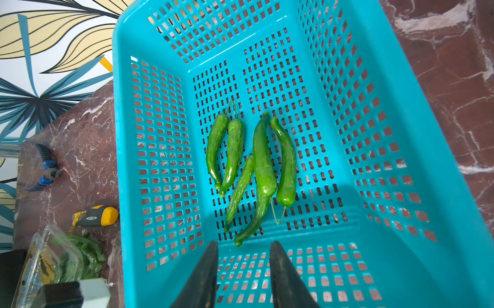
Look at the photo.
If the pepper near [244, 179] were nudged slightly rightward in the image, would it get farther sideways from the yellow-and-black tool handle?
Options: yes | no
yes
Which object has less sideways clearance from the picture's right border, the yellow-and-black tool handle or the pepper near [244, 179]?
Options: the pepper | the yellow-and-black tool handle
the pepper
Suppose one were moved onto the camera's line of sight to the other, both keeping their distances. Which of the yellow-and-black tool handle or the pepper near [244, 179] would do the blocking?
Options: the yellow-and-black tool handle | the pepper
the pepper
Consider two claims. First: the yellow-and-black tool handle is farther from the lens than the pepper near [244, 179]. Second: the pepper near [244, 179] is farther from the lens than the yellow-and-black tool handle. Which one is wrong, the first claim or the second claim?
Options: the second claim | the first claim
the second claim
